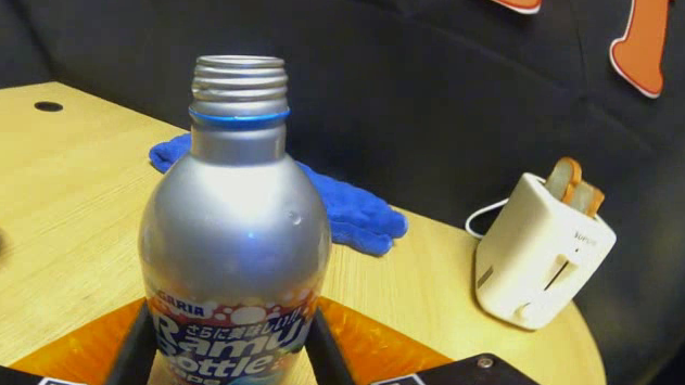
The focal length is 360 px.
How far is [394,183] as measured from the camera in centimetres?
52.2

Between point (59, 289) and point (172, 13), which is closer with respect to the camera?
point (59, 289)

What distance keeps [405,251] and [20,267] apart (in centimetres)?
42.0

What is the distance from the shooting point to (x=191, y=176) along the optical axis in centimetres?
8.7

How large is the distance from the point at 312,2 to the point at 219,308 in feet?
1.44

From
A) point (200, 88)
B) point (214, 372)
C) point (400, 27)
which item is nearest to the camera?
point (200, 88)

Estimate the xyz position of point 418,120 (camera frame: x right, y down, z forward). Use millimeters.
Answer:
(108, -105, 462)

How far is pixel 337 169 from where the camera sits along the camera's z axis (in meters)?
0.52

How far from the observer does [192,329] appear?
0.303 ft

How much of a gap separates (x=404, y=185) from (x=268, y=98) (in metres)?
0.45

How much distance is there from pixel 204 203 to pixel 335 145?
16.69 inches

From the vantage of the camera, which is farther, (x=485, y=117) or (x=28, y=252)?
(x=485, y=117)

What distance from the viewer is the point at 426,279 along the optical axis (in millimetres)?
406

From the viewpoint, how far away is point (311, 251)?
0.10 metres

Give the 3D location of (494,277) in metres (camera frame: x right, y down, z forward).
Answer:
(0.183, 0.112, 0.369)

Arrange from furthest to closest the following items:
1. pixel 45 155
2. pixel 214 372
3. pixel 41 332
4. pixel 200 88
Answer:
pixel 45 155 > pixel 41 332 > pixel 214 372 > pixel 200 88

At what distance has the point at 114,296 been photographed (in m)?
0.20

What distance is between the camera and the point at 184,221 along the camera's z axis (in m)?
0.08

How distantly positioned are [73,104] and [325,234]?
1.944 feet

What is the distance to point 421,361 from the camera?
10.2 cm

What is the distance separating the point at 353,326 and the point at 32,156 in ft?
1.36

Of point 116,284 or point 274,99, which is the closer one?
point 274,99

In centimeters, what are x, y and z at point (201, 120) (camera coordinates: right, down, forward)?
(-3.6, -2.1, 8.3)
